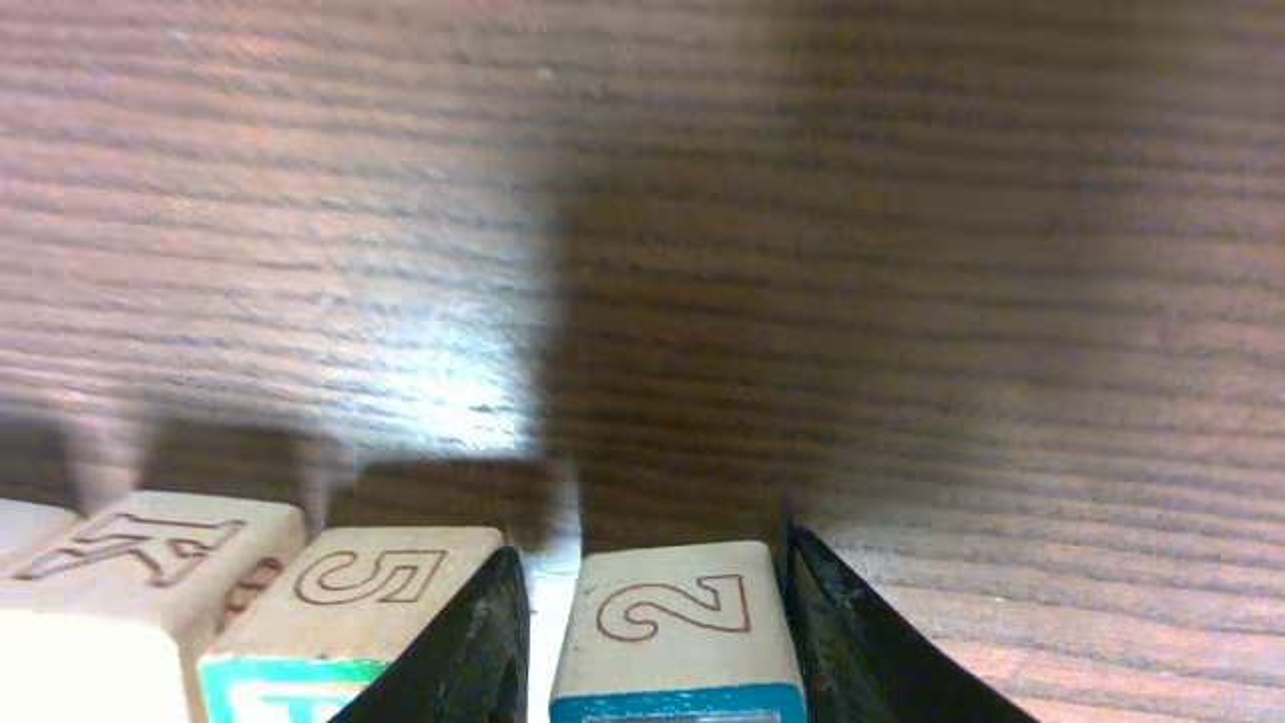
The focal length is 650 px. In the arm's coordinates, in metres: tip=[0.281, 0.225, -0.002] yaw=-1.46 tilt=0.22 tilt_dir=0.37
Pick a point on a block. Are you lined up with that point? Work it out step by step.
Block: at (675, 645)
Going straight down, the gripper lands at: (634, 597)
Gap right in the picture ≈ 0.005 m
Gap up in the picture ≈ 0.002 m
Picture right, in the arm's axes = (cos(yaw), sin(yaw)) = (cos(-1.46), sin(-1.46)) = (0.111, -0.994)
Picture up, in the arm's axes = (-sin(yaw), cos(yaw)) = (0.994, 0.111)
Move = gap right · picture right + gap up · picture up = 0.005 · (0.111, -0.994) + 0.002 · (0.994, 0.111) = (0.003, -0.005) m
New position = tip + move = (0.281, 0.225) + (0.003, -0.005) = (0.284, 0.220) m
Distance to move = √(0.003² + (-0.005)²) = 0.006 m
Lined up (within 0.02 m)? 0.006 < 0.02, so yes
